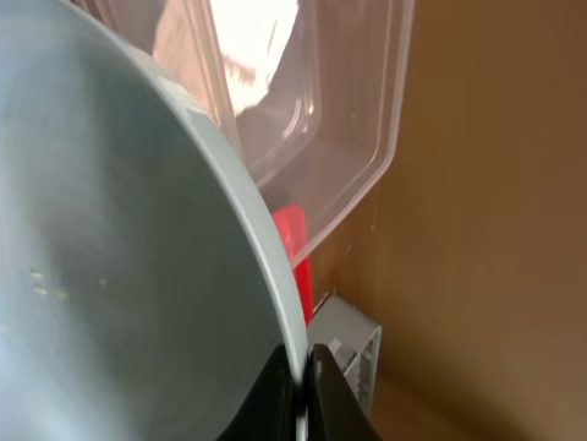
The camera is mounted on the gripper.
How far is the spot at (302, 277) from me, looking through this camera? (Unit: mm)
=> 561
I'd like to know the distance between the spot at (162, 54) and the spot at (302, 277). (Unit: mm)
=> 377
Is the spot at (162, 54) more distant from the camera than 400 mm? (yes/no)
=> No.
Camera-wise, the spot at (552, 179) or the spot at (410, 349), which is closer?
=> spot at (552, 179)
